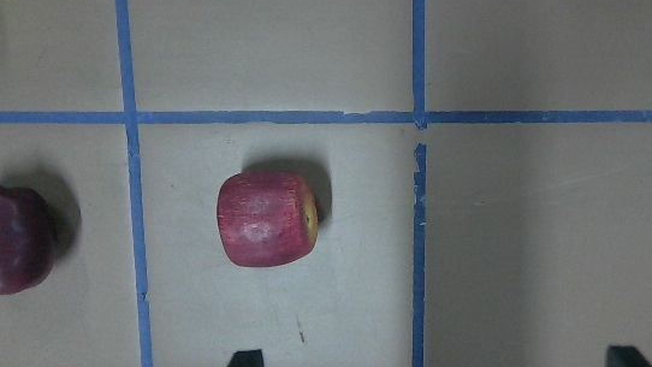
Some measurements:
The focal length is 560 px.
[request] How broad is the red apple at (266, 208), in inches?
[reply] 2.9 in
